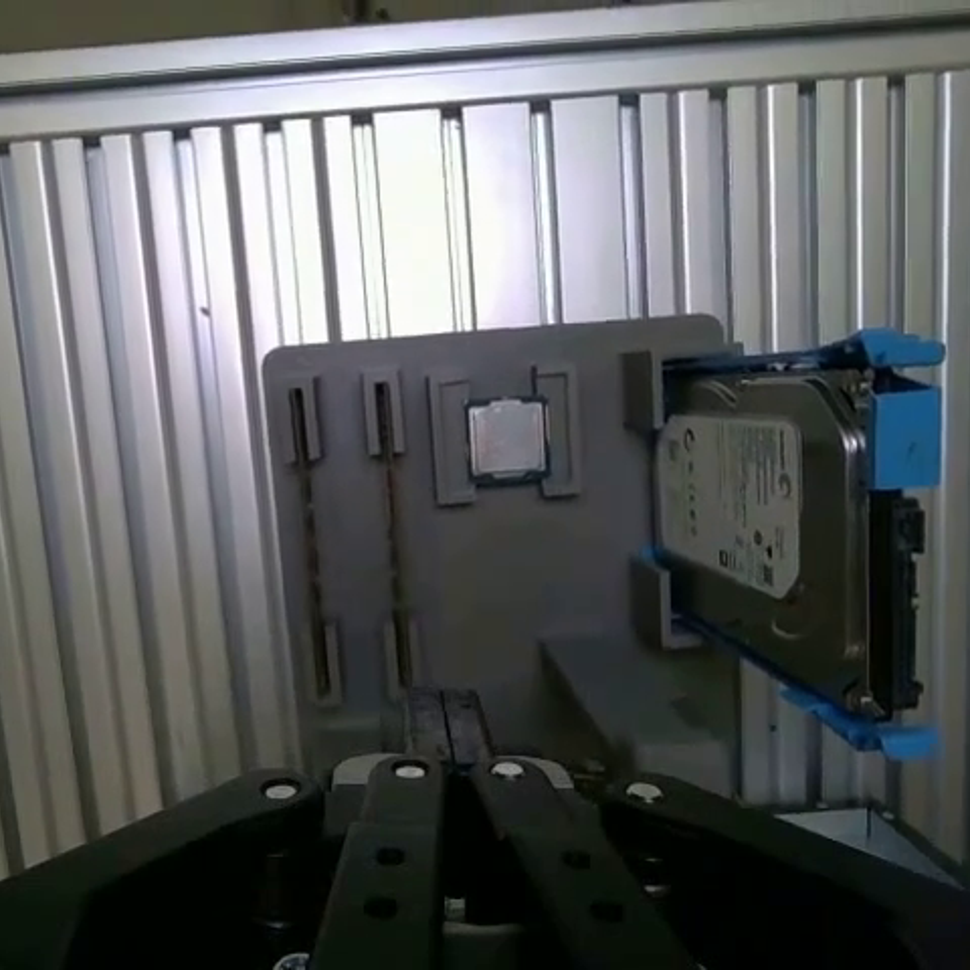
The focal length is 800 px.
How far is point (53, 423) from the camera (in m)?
0.363
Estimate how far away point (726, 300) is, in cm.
36.0
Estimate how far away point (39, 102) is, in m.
0.344
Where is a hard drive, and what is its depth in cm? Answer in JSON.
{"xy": [764, 534], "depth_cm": 26.6}
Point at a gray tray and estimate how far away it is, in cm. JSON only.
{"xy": [583, 587], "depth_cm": 36.8}
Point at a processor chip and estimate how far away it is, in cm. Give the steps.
Position in the image: (502, 437)
Edges: (507, 399), (507, 479)
Apparent size = 479 − 399 = 80 px
True size ≈ 3.5 cm
Distance from the camera = focal length × true size ÷ apparent size = 800 × 3.5 ÷ 80 = 35.0 cm
